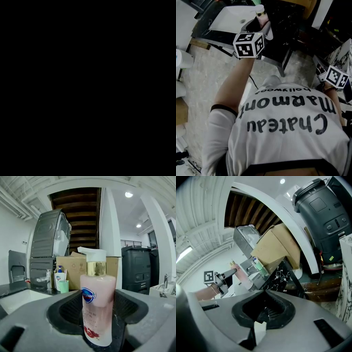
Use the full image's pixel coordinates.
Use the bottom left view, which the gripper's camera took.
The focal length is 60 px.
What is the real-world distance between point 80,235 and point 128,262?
1852 mm

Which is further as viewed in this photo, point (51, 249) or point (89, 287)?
point (51, 249)

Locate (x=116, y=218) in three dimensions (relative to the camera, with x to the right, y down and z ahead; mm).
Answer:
(377, -649, 654)

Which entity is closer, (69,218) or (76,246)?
(69,218)

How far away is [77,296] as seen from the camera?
10.0 centimetres

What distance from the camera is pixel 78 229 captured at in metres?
1.86

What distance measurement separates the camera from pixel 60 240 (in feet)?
2.94

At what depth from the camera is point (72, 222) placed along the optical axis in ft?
5.37

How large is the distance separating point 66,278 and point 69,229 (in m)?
1.17

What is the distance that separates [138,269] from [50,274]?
1047mm

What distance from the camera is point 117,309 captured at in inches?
3.45

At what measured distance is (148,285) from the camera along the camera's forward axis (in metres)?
0.67

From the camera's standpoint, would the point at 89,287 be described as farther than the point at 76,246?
No

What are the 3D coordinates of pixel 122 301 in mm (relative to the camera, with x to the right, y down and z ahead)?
(54, 64, 81)

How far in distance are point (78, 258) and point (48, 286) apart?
340mm

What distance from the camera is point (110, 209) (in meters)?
0.66

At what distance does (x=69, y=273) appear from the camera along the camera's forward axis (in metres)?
0.48
